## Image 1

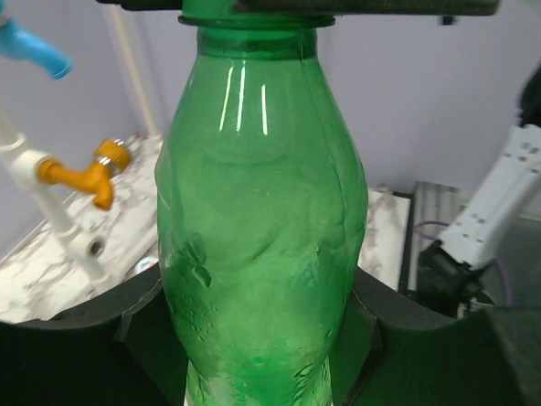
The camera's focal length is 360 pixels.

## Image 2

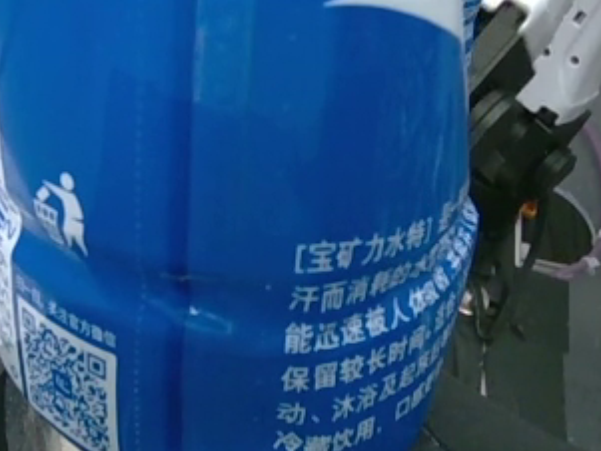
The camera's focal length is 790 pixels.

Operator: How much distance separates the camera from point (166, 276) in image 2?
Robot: 6 cm.
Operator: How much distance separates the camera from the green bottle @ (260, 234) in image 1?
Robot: 7 cm.
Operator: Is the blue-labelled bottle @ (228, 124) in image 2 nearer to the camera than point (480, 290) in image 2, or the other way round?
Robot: The blue-labelled bottle @ (228, 124) in image 2.
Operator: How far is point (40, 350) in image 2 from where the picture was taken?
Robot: 7 cm.
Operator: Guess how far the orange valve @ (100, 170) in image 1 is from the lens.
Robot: 40 cm.
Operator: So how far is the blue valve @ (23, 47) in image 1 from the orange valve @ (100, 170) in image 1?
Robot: 15 cm.
